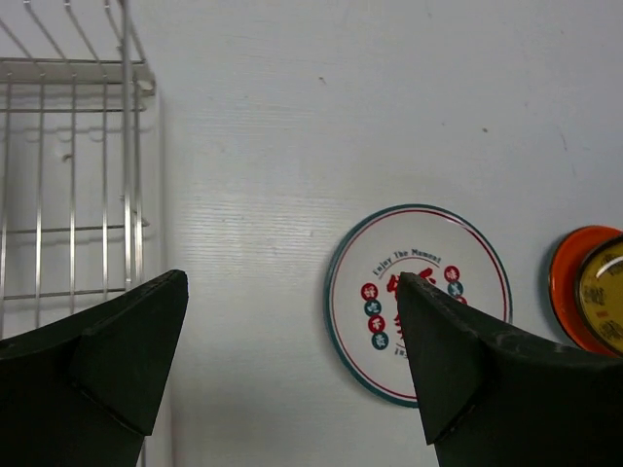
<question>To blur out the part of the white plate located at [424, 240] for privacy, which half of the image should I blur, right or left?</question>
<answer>right</answer>
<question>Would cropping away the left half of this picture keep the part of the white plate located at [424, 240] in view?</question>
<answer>yes</answer>
